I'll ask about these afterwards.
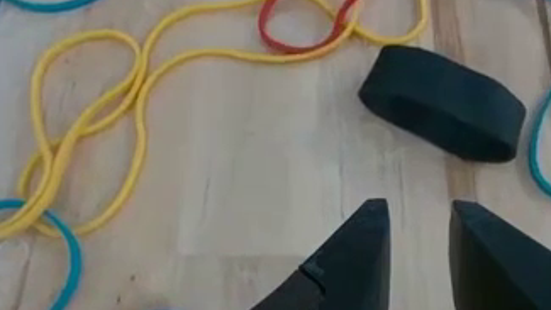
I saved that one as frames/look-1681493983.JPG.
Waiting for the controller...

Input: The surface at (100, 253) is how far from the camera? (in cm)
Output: 18.4
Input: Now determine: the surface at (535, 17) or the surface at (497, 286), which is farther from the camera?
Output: surface at (535, 17)
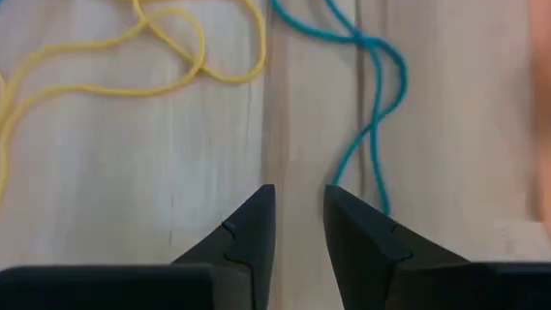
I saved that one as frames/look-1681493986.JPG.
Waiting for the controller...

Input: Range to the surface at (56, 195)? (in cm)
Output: 12.6
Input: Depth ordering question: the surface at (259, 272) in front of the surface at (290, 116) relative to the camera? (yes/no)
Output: yes
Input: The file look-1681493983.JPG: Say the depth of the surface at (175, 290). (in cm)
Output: 17.6
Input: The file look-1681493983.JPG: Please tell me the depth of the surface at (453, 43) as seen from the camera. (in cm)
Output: 20.2
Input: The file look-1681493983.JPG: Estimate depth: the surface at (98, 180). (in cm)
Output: 19.4
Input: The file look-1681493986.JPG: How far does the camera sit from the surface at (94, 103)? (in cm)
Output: 13.3
